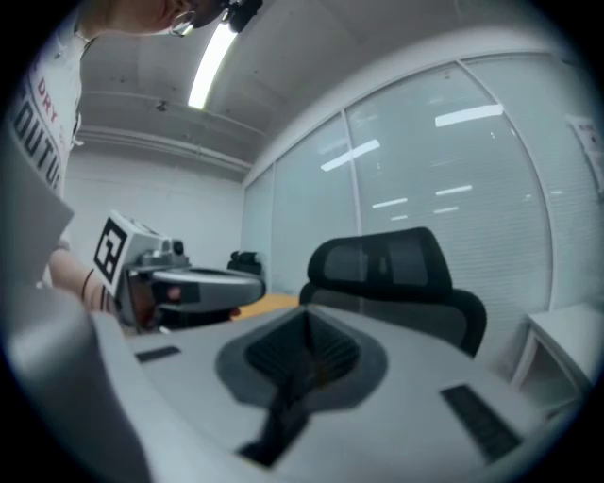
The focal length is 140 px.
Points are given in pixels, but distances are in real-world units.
distance the point at 415,267 to the point at 233,234:
2.63 m
the point at 415,267 observed depth:
0.24 m
closer to camera (the point at 192,205 vs the point at 316,224):
the point at 316,224
estimated depth of the point at 288,137:
1.55 m
the point at 360,303 camera depth:
0.37 m
the point at 180,226 depth value:
1.88 m
